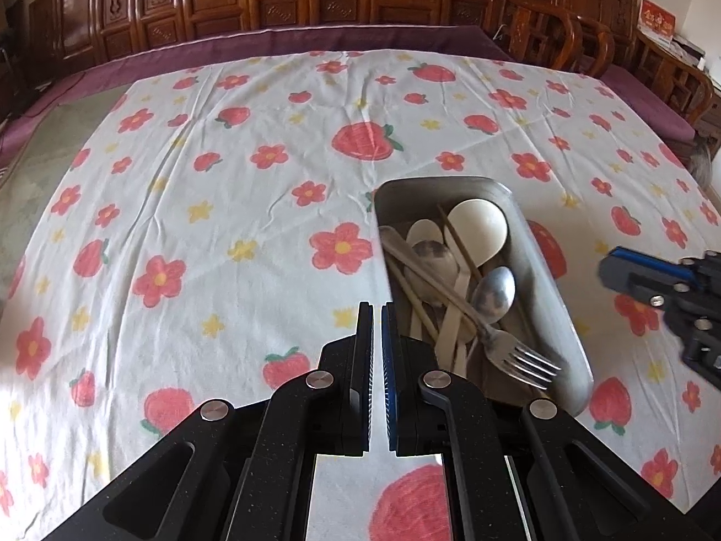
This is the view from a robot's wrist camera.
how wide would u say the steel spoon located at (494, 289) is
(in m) A gripper closing on the steel spoon located at (494, 289) needs an opening of about 0.036 meters.
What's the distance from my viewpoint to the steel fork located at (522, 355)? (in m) The distance between the lens and the steel fork located at (522, 355) is 0.211 meters.
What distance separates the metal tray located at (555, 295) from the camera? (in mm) The metal tray located at (555, 295) has a depth from the camera of 214 millimeters.
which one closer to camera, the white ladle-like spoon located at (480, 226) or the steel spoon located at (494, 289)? Between the white ladle-like spoon located at (480, 226) and the steel spoon located at (494, 289), the one that comes first in depth is the steel spoon.
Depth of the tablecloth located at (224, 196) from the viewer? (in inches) The range from the camera to the tablecloth located at (224, 196) is 12.8 inches.
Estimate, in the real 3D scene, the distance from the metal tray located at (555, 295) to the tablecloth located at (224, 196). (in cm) The real-world distance between the metal tray located at (555, 295) and the tablecloth located at (224, 196) is approximately 31.6 centimeters.
